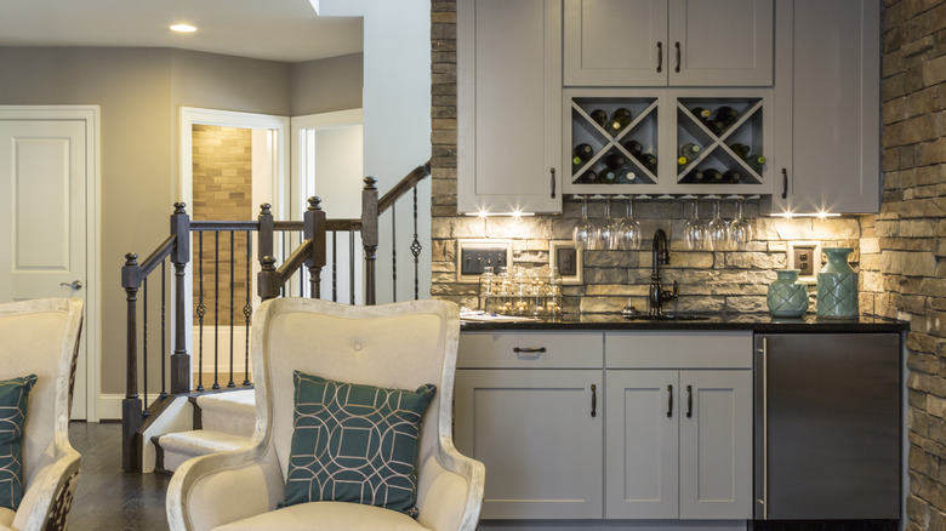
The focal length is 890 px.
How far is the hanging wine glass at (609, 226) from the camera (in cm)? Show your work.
Edges: (608, 195), (608, 249)
Physical size: about 23.8 cm
Apparent size = 249 - 195 = 54 px
Depth = focal length * physical size / apparent size = 890 * 23.8 / 54 = 392.3 cm
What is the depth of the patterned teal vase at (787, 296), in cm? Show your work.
Edges: (787, 269), (787, 318)
Physical size: about 20.8 cm
Apparent size = 318 - 269 = 49 px
Depth = focal length * physical size / apparent size = 890 * 20.8 / 49 = 377.8 cm
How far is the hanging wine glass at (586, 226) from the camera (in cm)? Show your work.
Edges: (586, 196), (584, 249)
Physical size: about 23.5 cm
Apparent size = sqrt((586 - 584)^2 + (249 - 196)^2) = 53 px
Depth = focal length * physical size / apparent size = 890 * 23.5 / 53 = 394.6 cm
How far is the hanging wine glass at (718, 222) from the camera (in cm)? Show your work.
Edges: (717, 199), (719, 250)
Physical size: about 22.6 cm
Apparent size = sqrt((719 - 717)^2 + (250 - 199)^2) = 51 px
Depth = focal length * physical size / apparent size = 890 * 22.6 / 51 = 394.4 cm
